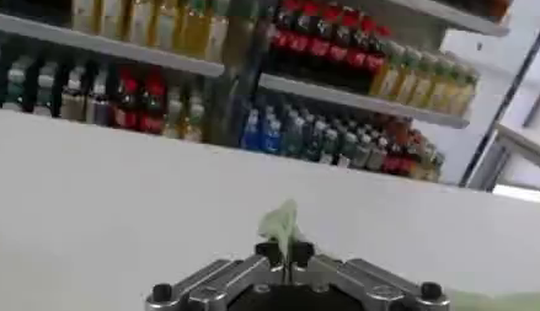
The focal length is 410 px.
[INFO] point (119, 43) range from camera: 43 inches.
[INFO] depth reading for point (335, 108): 66 inches.
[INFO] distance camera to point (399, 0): 52 inches.
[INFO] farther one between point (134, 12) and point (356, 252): Point (134, 12).
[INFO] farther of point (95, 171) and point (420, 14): Point (420, 14).
